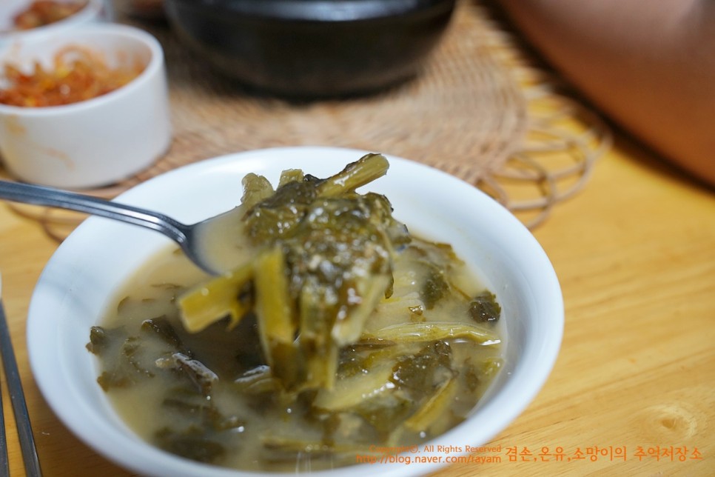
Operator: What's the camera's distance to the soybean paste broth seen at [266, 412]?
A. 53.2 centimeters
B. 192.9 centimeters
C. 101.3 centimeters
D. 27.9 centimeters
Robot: D
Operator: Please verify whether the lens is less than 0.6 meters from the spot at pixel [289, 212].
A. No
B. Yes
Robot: B
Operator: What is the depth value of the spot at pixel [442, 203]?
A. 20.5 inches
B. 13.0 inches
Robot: B
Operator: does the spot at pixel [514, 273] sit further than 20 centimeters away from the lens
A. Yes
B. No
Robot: A
